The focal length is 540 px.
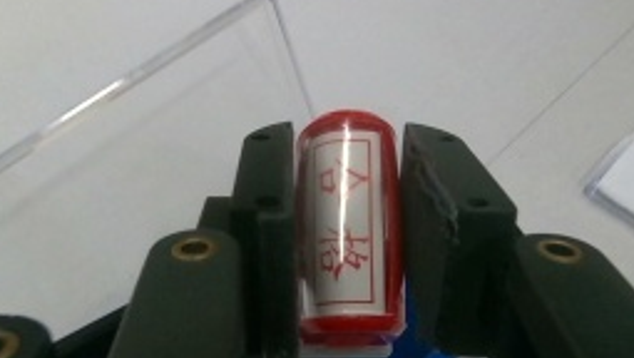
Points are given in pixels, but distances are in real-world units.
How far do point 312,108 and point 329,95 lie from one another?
0.48 inches

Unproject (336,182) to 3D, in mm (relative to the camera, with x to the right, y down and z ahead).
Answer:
(4, 1, 105)

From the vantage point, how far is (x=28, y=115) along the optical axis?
0.878ft

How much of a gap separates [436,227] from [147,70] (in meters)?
0.227

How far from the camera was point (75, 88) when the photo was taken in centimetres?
27.6

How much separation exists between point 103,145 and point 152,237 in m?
0.057

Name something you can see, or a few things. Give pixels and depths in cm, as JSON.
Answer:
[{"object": "stamp", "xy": [349, 222], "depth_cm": 10.3}]

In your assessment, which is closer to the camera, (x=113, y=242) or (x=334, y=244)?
(x=334, y=244)

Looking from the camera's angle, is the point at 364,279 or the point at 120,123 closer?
the point at 364,279

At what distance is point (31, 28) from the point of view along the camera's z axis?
29.8cm

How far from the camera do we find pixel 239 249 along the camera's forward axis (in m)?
0.081

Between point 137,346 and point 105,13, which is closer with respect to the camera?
point 137,346

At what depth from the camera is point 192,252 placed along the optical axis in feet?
0.266

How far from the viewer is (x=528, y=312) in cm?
7.2

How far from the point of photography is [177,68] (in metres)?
0.282

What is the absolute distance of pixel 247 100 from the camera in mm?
270

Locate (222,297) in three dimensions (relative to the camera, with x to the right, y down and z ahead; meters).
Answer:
(-0.012, 0.015, 0.069)

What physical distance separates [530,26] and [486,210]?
0.242m
